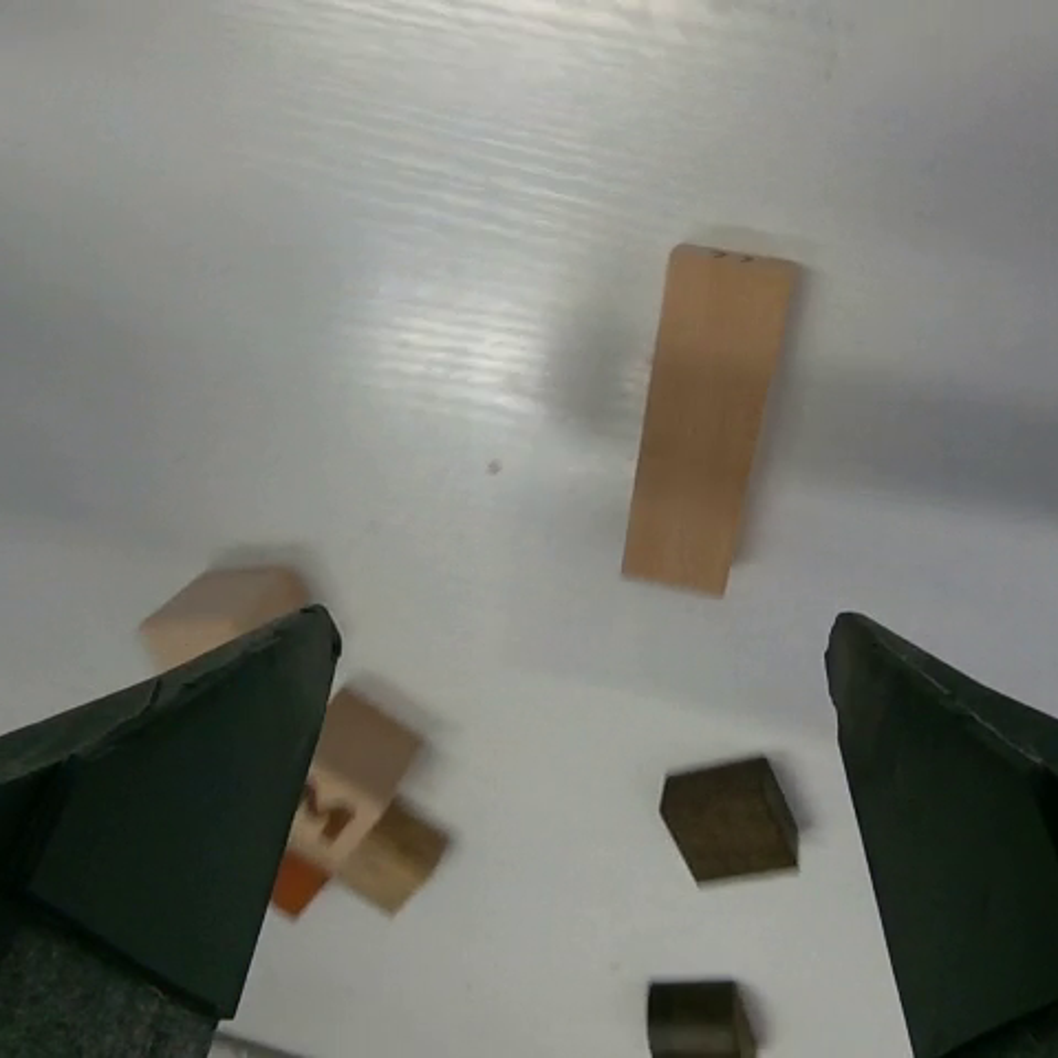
**Were the wrist camera rolled upside down about its lens axis, would the longer light tan wood block at <726, 309> show up to the left or right of the long tan wooden block at <366, 750>?**
left

**Which side of the long tan wooden block at <366, 750> needs a block so the dark square block at <730, 821> can't slide sideways into it, right or left, from the camera's view?**
right

**With x increasing rightward, is the step dx from the longer light tan wood block at <726, 309> to the image centre positive?**
no

